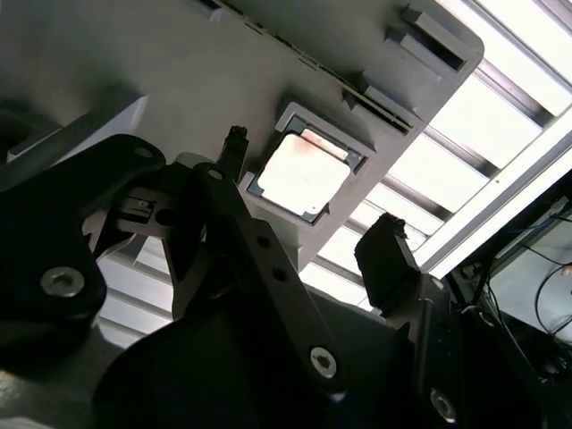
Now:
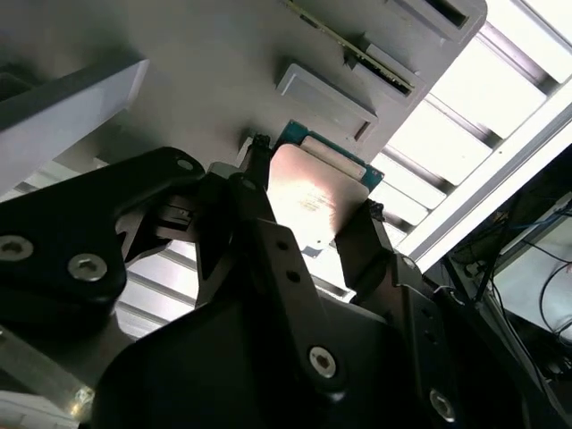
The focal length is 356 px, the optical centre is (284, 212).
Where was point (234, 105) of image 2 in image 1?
hidden
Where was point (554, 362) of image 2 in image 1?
[550, 362]
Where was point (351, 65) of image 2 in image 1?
[350, 105]
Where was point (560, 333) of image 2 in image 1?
[556, 334]
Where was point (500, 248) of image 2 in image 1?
[496, 251]
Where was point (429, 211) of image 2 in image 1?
[427, 237]
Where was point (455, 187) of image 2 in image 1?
[452, 214]
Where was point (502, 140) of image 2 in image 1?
[499, 170]
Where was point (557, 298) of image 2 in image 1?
[552, 299]
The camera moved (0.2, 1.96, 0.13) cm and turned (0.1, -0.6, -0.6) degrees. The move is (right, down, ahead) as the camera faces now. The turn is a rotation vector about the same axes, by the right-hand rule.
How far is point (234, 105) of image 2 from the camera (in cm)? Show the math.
Same point in image 1: hidden, so can't triangulate
Depth by eye: about 20.5 cm
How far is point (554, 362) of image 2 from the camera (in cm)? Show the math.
Same point in image 1: (550, 362)
Lens distortion: small
Without the rotation = (550, 362) rotated by (-0.1, 0.6, 0.6) degrees = (554, 367)
Disparity in y = 367 - 362 = 5 px, too small to triangulate
Depth by eye: about 157.4 cm
